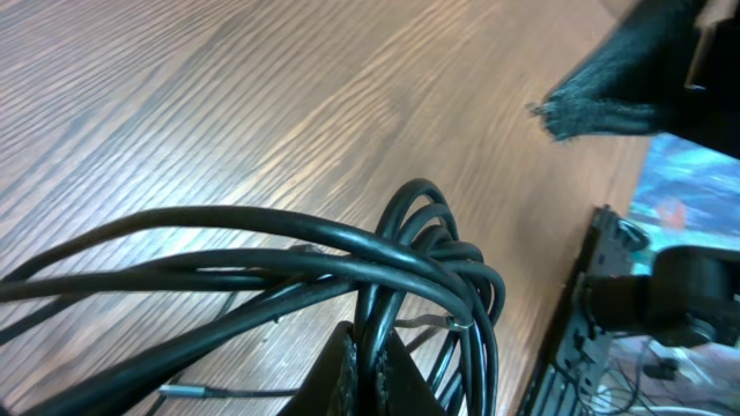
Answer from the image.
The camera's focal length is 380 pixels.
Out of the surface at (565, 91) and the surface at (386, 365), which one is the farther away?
surface at (565, 91)
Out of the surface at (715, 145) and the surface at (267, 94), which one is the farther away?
surface at (267, 94)
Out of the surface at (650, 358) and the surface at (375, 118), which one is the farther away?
surface at (650, 358)
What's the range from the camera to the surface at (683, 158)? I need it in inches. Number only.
33.2
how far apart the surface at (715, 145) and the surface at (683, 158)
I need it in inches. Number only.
35.1
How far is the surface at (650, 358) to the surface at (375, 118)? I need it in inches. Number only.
58.4
